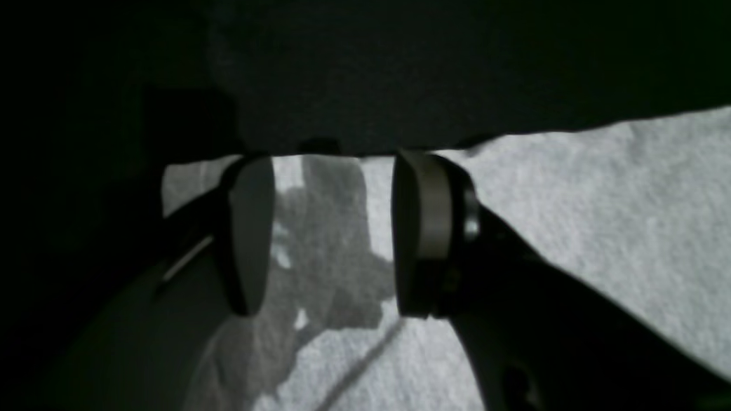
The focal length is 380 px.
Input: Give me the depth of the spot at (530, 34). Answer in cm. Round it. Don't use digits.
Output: nineteen centimetres
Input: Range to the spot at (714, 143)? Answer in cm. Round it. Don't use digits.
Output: nineteen centimetres
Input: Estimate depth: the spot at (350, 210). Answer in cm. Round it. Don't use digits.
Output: seventeen centimetres
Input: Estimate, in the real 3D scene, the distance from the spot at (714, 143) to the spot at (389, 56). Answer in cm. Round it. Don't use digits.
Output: sixteen centimetres
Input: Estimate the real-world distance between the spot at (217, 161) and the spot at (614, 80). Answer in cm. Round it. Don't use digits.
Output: nineteen centimetres
